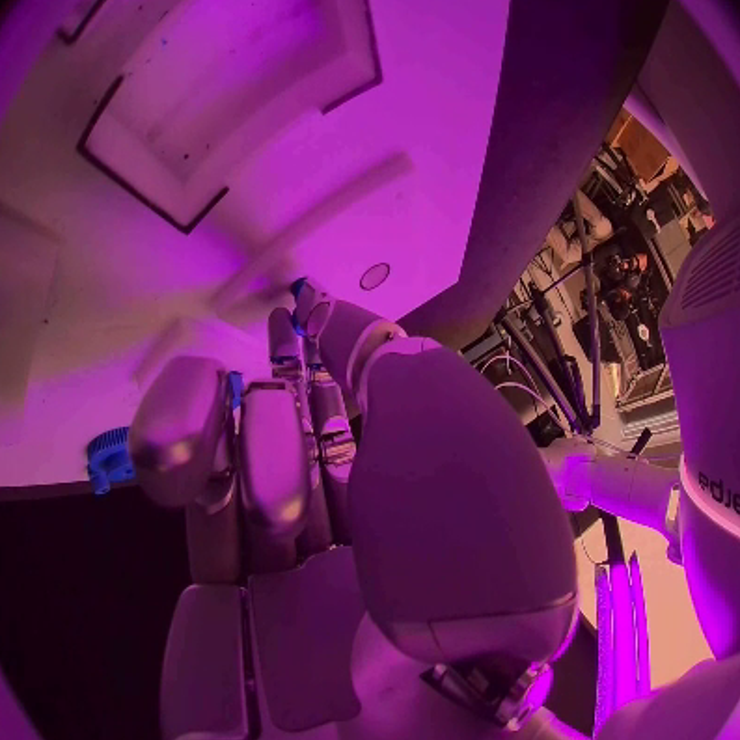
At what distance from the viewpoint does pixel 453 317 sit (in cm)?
36.7

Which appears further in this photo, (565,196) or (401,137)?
(565,196)

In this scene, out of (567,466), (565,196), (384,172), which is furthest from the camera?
(567,466)

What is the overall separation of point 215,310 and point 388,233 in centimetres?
9.9

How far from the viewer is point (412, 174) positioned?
108mm

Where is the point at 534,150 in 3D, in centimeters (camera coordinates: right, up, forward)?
(11.1, 12.5, 12.7)

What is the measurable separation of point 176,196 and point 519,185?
0.213 meters

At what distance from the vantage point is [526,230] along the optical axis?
226 millimetres

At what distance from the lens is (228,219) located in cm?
8.3

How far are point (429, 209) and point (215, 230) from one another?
11.5 centimetres

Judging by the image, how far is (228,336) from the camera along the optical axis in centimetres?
13.3

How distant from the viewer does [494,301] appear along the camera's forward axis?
15.97 inches

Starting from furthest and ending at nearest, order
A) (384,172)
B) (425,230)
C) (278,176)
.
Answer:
(425,230), (384,172), (278,176)

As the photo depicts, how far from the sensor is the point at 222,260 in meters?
0.096

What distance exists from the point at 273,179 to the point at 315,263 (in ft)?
0.152

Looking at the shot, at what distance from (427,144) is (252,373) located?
0.164 metres

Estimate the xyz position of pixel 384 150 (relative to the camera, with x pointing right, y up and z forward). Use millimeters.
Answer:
(6, 75, 92)

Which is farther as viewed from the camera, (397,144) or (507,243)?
(507,243)

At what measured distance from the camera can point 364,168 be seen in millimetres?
96

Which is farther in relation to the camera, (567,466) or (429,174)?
(567,466)

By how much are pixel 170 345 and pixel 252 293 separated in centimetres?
5.2

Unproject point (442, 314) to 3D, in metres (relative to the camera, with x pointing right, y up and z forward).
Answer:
(0.097, 0.061, 0.326)

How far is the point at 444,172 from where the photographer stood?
0.385ft
